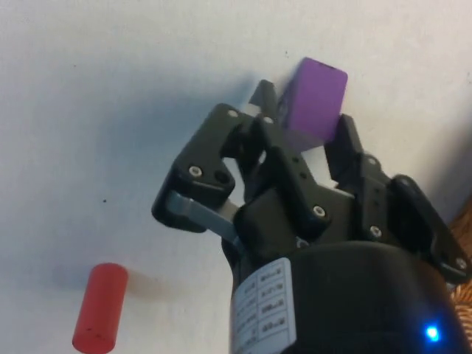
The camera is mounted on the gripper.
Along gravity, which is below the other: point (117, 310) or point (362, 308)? point (117, 310)
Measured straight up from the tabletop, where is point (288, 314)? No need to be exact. roughly 17 cm
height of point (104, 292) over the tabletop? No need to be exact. roughly 3 cm
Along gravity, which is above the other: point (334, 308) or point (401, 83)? point (334, 308)
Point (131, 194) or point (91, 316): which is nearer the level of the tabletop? point (131, 194)
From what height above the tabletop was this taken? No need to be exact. roughly 23 cm
